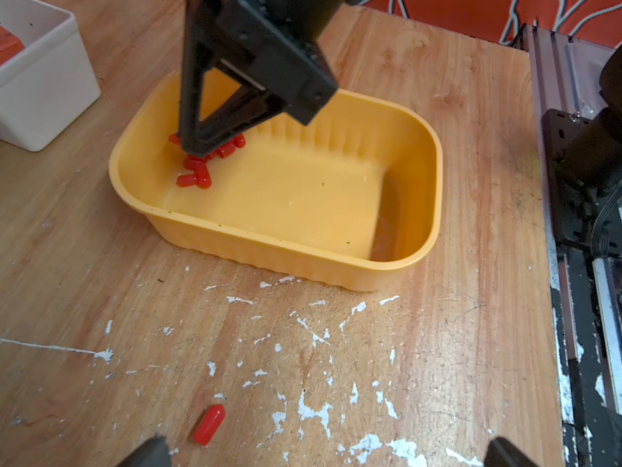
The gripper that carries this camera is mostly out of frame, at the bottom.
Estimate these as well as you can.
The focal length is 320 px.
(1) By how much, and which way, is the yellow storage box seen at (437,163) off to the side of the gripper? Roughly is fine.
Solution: 4 inches right
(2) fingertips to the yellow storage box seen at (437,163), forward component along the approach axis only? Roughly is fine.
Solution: Approximately 8 inches
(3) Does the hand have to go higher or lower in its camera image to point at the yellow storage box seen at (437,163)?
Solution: Up
